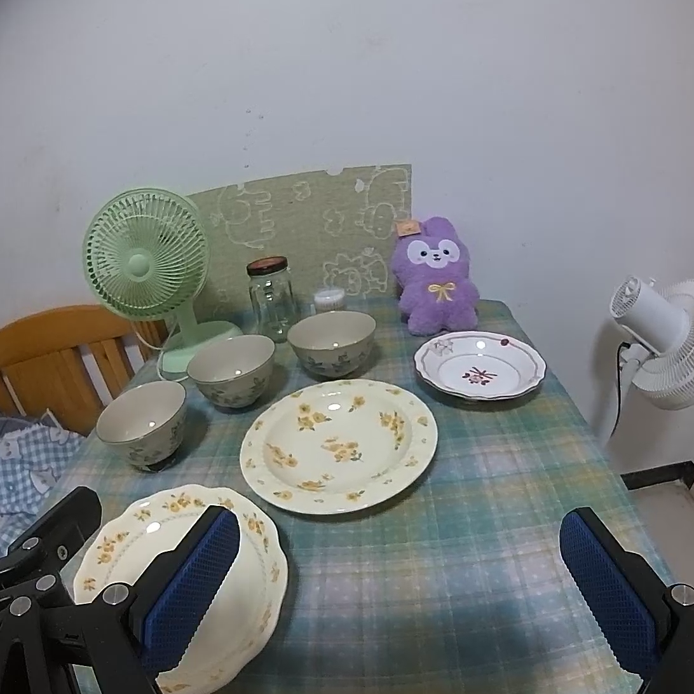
[INFO] the round flowered plate near (x=466, y=363) - width: 0.173 meters
[INFO] the green fan near (x=145, y=243) or the purple plush toy near (x=431, y=260) nearer camera: the green fan
[INFO] true distance the purple plush toy near (x=431, y=260) to the green fan near (x=145, y=243): 0.452 meters
